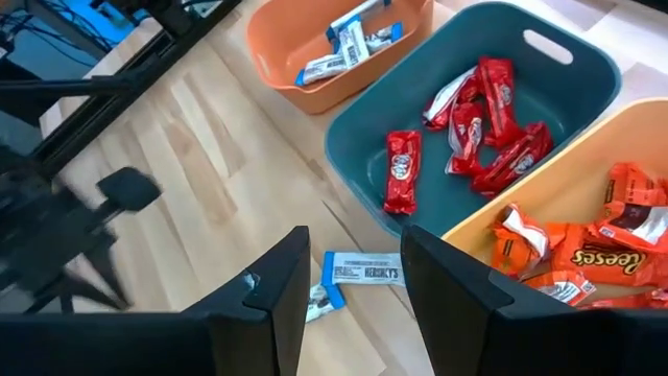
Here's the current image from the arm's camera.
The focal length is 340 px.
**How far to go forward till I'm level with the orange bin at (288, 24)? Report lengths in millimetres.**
Approx. 385 millimetres

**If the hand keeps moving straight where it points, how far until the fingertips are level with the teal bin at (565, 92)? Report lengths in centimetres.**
Approx. 20.0 centimetres

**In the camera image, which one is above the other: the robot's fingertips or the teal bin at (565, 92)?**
The teal bin at (565, 92)

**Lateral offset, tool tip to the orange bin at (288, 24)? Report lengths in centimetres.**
Left by 6.8 centimetres

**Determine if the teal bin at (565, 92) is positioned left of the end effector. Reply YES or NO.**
NO

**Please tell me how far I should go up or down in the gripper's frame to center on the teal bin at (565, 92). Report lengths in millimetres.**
Up by 30 millimetres

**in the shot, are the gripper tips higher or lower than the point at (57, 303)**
Higher

